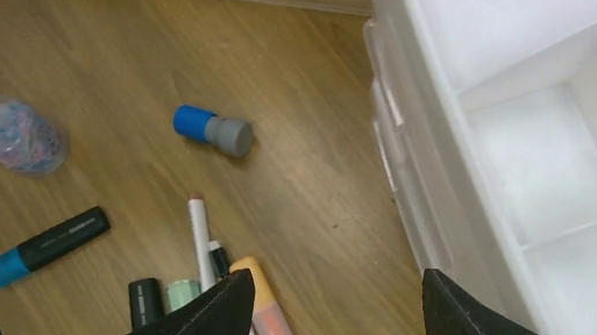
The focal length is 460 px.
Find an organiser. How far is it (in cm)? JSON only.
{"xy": [562, 77], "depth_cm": 18.5}
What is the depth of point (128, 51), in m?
0.440
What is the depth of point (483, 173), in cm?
16.3
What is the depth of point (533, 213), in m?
0.179
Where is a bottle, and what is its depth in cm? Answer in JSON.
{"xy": [19, 139], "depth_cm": 36.9}
